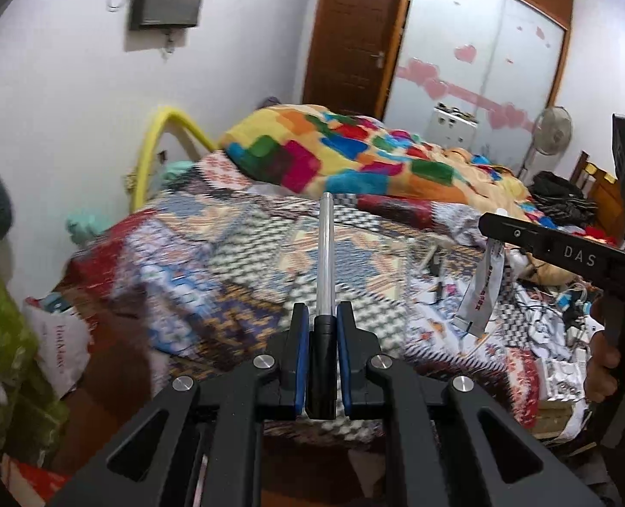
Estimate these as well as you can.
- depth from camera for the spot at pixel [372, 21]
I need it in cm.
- around 186.0 centimeters
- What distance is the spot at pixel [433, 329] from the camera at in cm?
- around 38.9 centimeters
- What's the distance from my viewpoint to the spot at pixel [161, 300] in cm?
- around 34.0 centimeters
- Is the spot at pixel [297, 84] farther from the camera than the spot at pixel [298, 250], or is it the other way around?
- the spot at pixel [297, 84]
